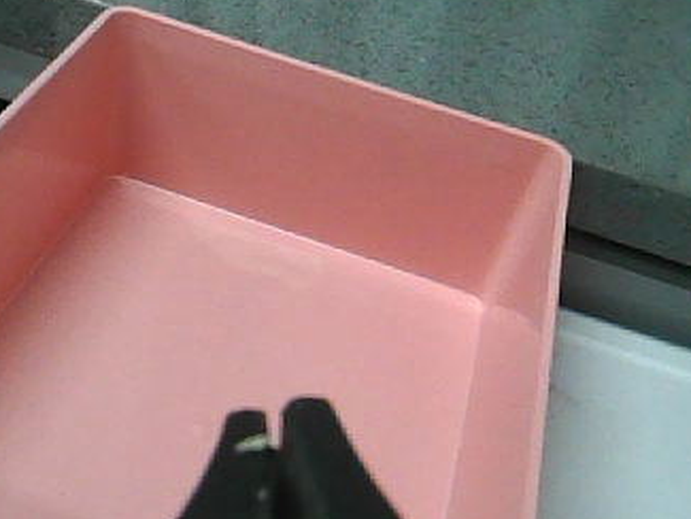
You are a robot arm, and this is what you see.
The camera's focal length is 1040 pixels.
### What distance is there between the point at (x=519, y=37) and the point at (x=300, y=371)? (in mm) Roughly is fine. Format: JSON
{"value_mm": 245}

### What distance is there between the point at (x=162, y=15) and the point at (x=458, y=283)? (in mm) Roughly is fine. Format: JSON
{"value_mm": 206}

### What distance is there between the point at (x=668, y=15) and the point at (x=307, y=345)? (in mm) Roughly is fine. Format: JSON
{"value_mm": 342}

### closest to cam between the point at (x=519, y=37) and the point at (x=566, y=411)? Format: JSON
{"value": "point at (x=566, y=411)"}

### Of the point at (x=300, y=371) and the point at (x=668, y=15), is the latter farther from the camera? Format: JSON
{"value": true}

